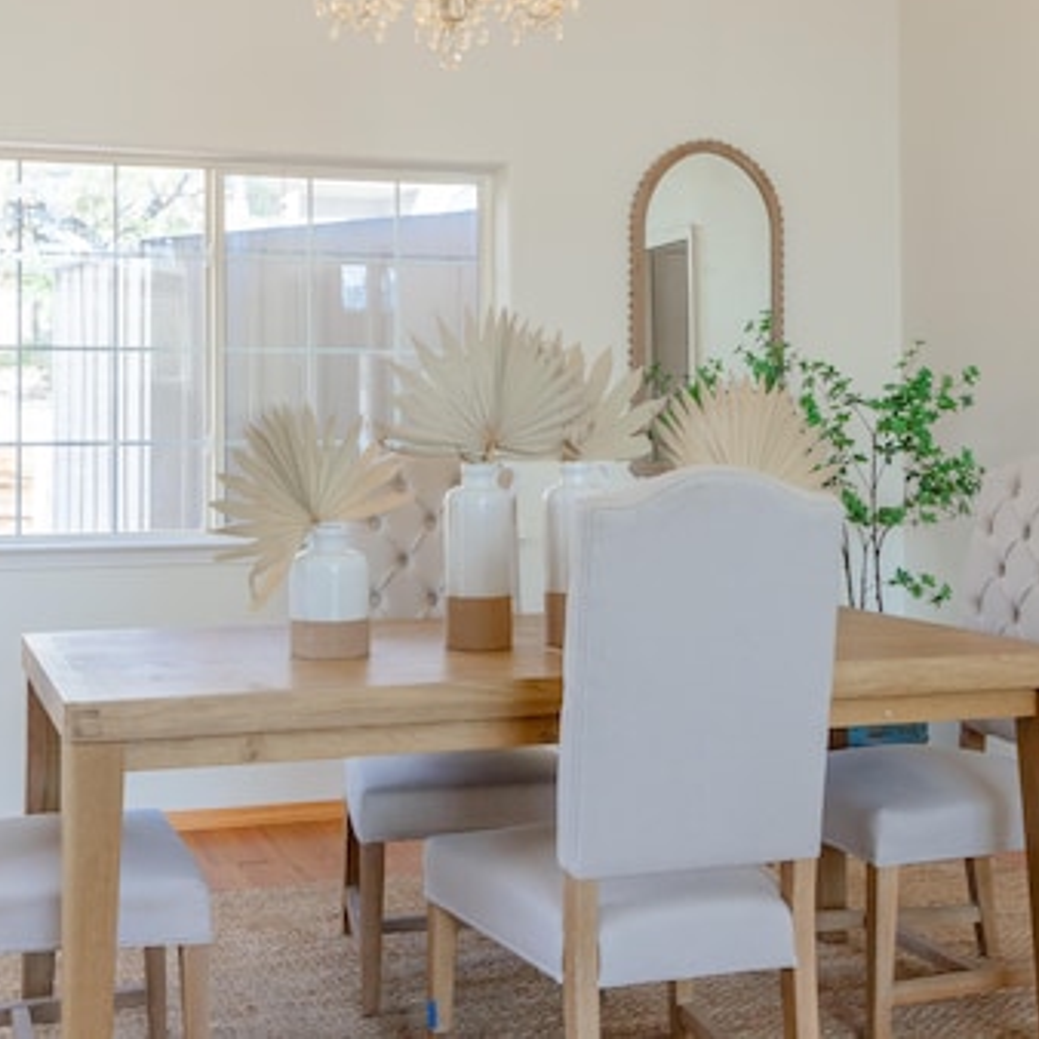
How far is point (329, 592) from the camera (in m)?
2.773
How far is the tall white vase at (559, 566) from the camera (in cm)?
281.8
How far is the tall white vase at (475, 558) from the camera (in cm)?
282.8
